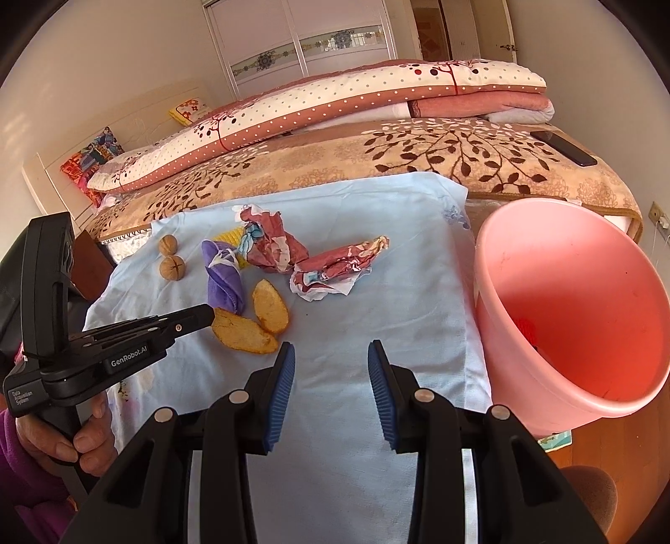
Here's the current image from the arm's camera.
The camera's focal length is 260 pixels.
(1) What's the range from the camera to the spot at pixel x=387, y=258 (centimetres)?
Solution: That's 23 cm.
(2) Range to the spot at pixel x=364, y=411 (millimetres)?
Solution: Roughly 144 mm from the viewpoint.
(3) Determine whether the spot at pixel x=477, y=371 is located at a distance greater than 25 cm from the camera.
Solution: Nope.
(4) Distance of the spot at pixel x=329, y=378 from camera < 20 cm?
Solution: Yep.
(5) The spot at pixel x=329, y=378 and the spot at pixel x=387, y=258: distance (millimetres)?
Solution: I'd say 123 mm.
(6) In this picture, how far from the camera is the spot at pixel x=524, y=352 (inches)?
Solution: Approximately 4 in.
